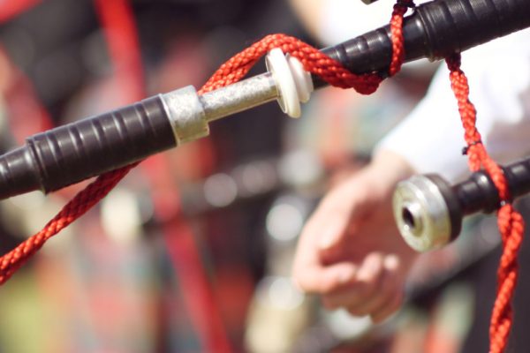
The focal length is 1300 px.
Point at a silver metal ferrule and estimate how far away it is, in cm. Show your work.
Position in the image: (215, 105)
Opposite edges: (170, 119), (275, 84)
Size in pixels = √((275 - 170)² + (119 - 84)²) = 111 px
True size ≈ 6.5 cm
Distance from the camera = focal length × true size / size in pixels = 1300 × 6.5 / 111 = 76.1 cm
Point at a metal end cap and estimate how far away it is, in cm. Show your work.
Position in the image: (421, 214)
Opposite edges: (410, 178), (434, 248)
Size in pixels = √((434 - 410)² + (248 - 178)²) = 74 px
True size ≈ 4.3 cm
Distance from the camera = focal length × true size / size in pixels = 1300 × 4.3 / 74 = 75.5 cm
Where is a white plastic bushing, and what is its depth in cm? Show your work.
Position in the image: (289, 81)
Opposite edges: (276, 48), (299, 116)
Size in pixels = √((299 - 276)² + (116 - 48)²) = 72 px
True size ≈ 4.2 cm
Distance from the camera = focal length × true size / size in pixels = 1300 × 4.2 / 72 = 75.8 cm
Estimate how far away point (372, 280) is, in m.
0.945
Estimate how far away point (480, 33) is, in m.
0.779
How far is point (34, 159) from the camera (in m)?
0.758
